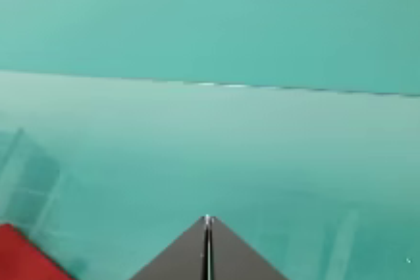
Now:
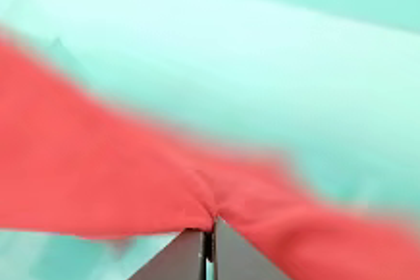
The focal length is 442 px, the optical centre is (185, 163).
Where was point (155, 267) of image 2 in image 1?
on the gripper
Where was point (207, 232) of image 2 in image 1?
on the gripper
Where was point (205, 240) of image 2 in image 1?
on the gripper
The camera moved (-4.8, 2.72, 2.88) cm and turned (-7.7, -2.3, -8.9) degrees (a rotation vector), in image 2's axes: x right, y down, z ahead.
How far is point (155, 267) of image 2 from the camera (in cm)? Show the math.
In image 1: it moves with the camera, so can't triangulate
Estimated depth ≈ 12.1 cm
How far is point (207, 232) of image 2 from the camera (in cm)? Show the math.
In image 1: it moves with the camera, so can't triangulate
Estimated depth ≈ 15.1 cm
